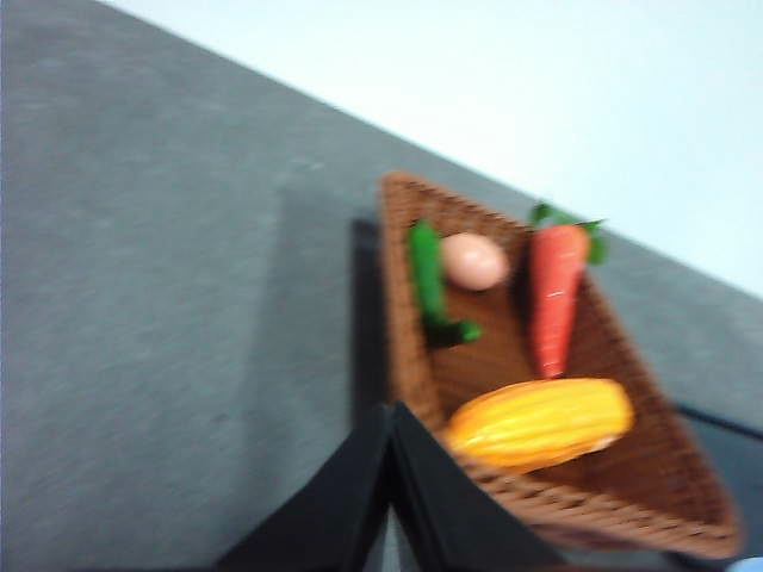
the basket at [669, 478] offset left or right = Right by 15.8 centimetres.
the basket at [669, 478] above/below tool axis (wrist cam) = Down by 14.0 centimetres.
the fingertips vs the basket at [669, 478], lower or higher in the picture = Higher.
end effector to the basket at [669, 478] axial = 14.7 centimetres.
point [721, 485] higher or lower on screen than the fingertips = Lower.
